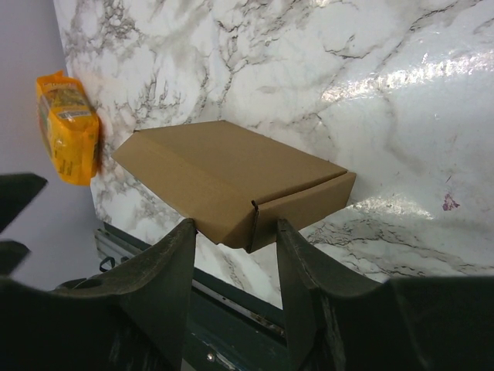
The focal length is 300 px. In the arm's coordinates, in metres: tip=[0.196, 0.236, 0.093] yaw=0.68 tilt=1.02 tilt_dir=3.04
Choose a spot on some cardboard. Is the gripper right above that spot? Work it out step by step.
Cardboard: pixel (230, 178)
Spot straight below the gripper: (236, 227)
Gap right in the image ≈ -0.012 m
Gap up in the image ≈ 0.022 m
Image right, in the arm's axes = (cos(yaw), sin(yaw)) = (cos(0.68), sin(0.68)) = (0.778, 0.629)
Image up, in the arm's axes = (-sin(yaw), cos(yaw)) = (-0.629, 0.778)
Move = gap right * image right + gap up * image up = -0.012 * (0.778, 0.629) + 0.022 * (-0.629, 0.778) = (-0.023, 0.010) m
Goal = tip + move = (0.196, 0.236) + (-0.023, 0.010) = (0.173, 0.246) m
Distance to move = sqrt((-0.023)^2 + 0.010^2) = 0.025 m
Lined up (within 0.02 m)? 0.025 >= 0.02, so no
